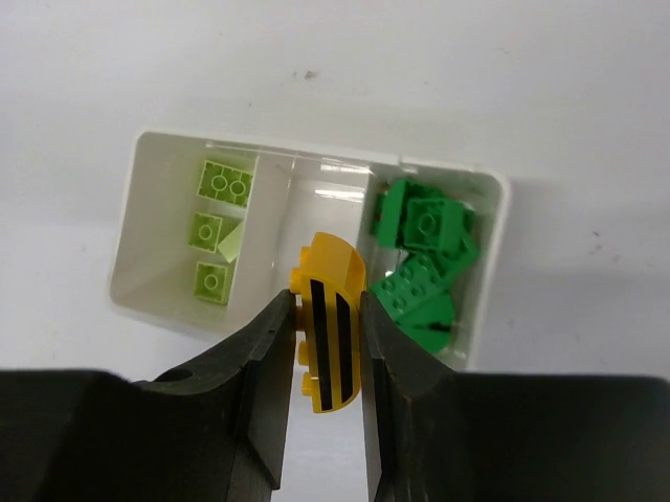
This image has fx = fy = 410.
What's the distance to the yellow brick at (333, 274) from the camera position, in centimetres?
14cm.

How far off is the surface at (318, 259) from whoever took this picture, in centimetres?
14cm.

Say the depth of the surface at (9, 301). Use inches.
18in.

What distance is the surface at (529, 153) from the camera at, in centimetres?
32cm.

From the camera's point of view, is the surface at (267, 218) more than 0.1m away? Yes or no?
Yes.

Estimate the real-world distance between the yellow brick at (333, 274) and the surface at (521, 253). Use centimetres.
22cm.

